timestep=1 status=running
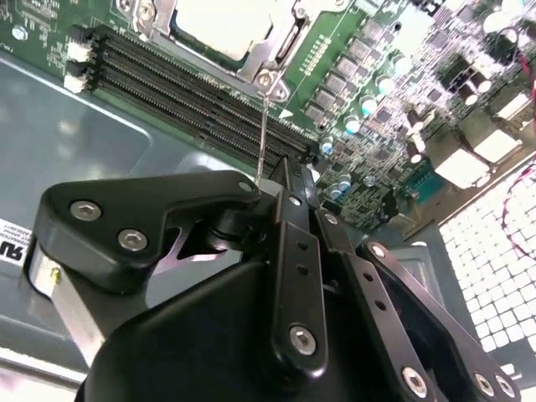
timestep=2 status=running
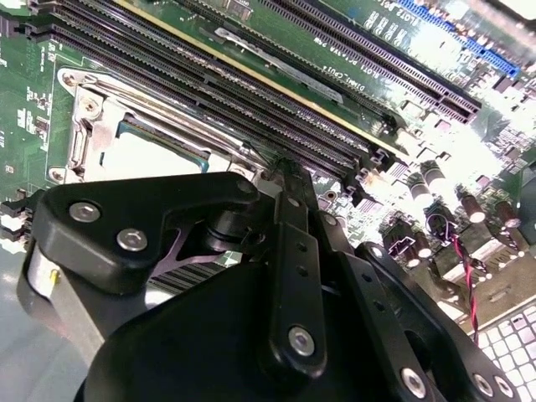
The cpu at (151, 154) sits 14.9 centimeters from the camera.
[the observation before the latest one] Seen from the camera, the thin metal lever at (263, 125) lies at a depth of 20.5 centimeters.
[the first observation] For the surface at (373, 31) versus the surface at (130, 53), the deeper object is the surface at (130, 53).
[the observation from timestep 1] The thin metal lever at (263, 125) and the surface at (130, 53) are 8.6 centimeters apart.
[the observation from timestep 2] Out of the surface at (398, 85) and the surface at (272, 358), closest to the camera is the surface at (272, 358).
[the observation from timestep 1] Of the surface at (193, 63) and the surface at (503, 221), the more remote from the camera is the surface at (193, 63).
